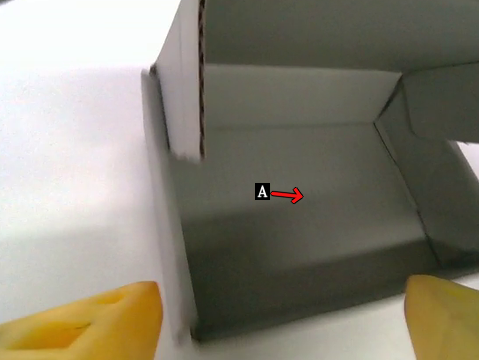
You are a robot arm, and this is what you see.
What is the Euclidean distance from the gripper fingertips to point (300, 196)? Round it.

~10 cm.

